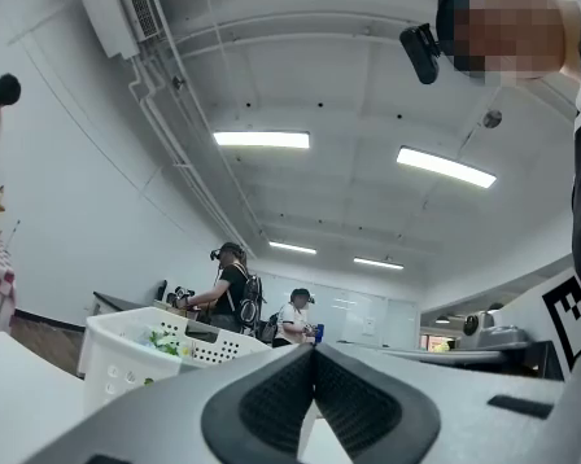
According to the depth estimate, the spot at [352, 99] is 7.2 ft from the camera.
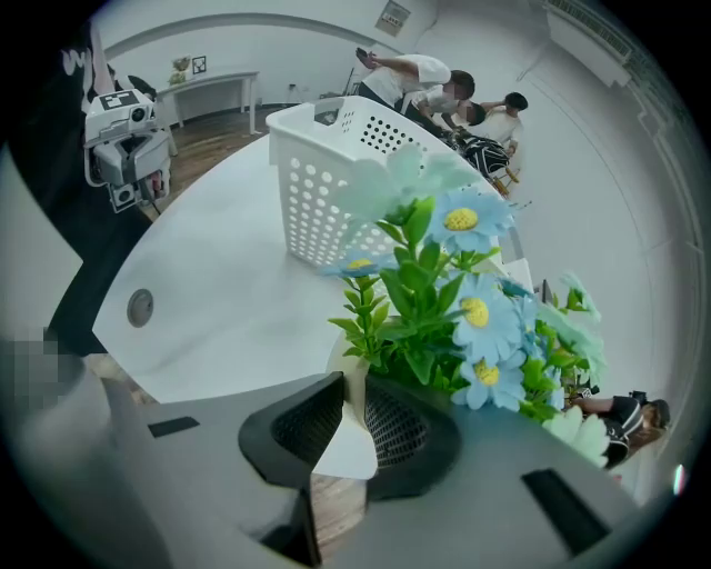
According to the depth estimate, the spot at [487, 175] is 3.7 ft from the camera.
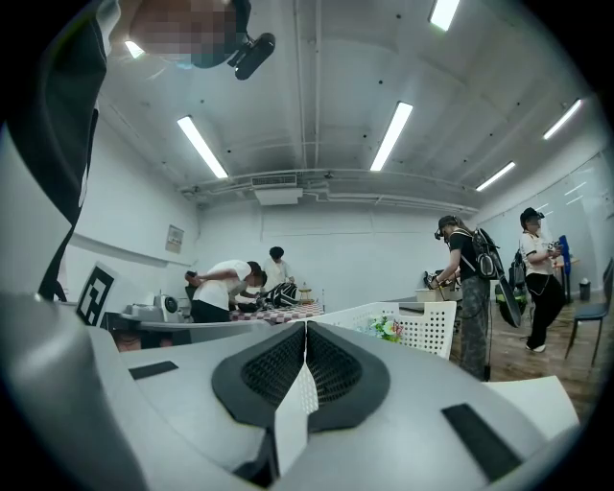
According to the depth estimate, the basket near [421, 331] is 1.0 ft from the camera.
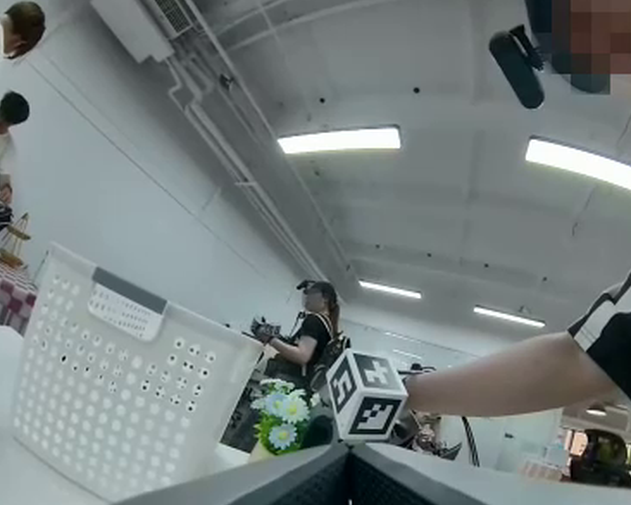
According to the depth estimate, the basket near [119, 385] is 0.6 ft from the camera.
